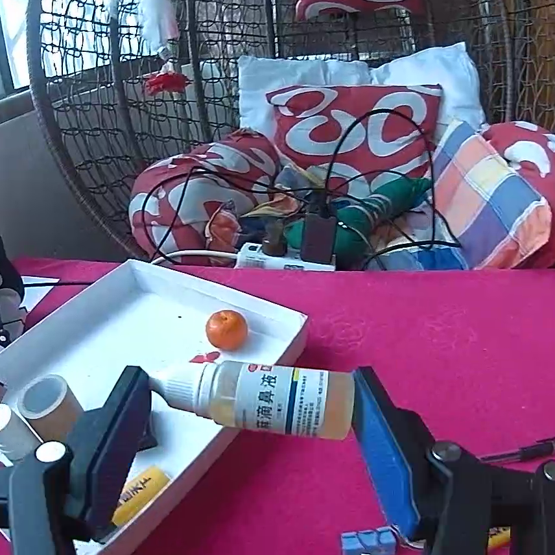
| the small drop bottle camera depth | 11 cm |
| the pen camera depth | 22 cm |
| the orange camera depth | 37 cm |
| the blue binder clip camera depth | 19 cm |
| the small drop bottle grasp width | 2 cm |
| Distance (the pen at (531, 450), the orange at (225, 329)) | 29 cm |
